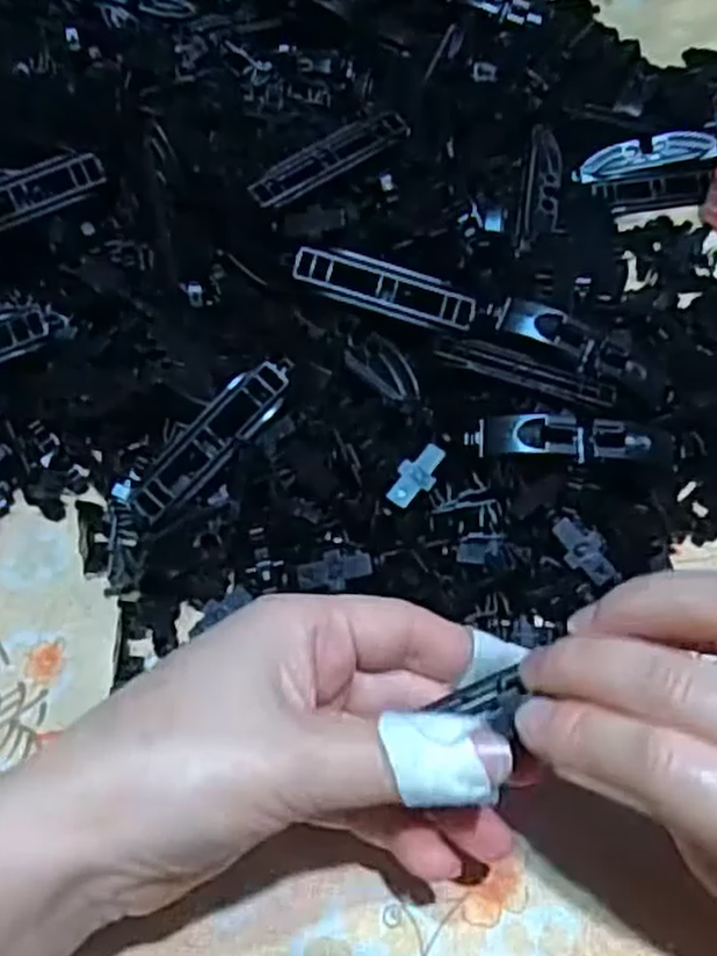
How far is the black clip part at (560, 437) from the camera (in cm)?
32.6
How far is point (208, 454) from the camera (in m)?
0.333
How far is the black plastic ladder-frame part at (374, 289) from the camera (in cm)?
35.9
